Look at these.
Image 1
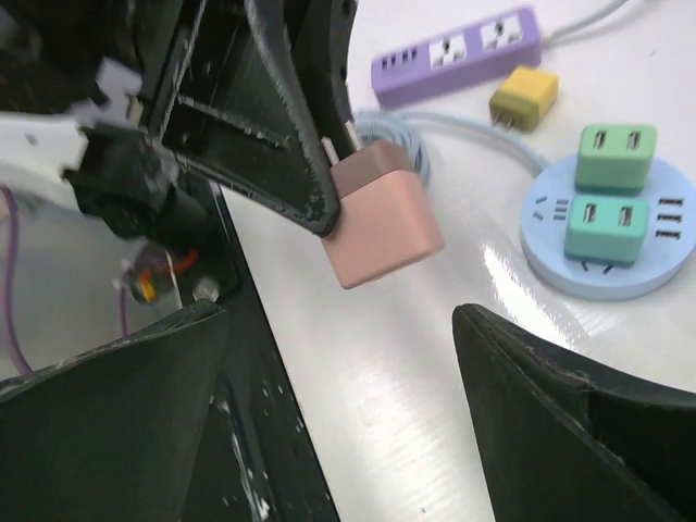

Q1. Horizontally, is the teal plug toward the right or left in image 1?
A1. right

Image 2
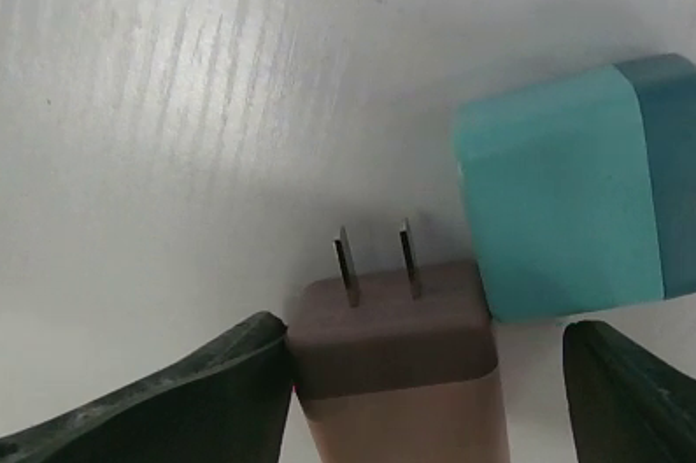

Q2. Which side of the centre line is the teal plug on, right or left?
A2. right

